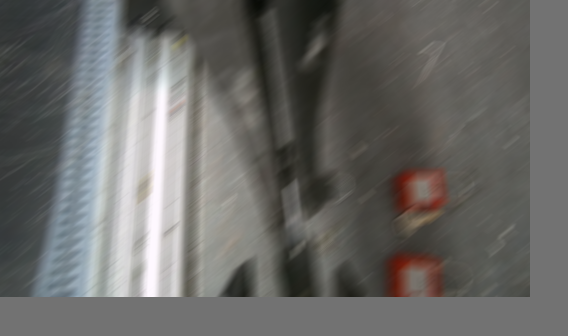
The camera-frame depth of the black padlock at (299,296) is 2.9 inches.
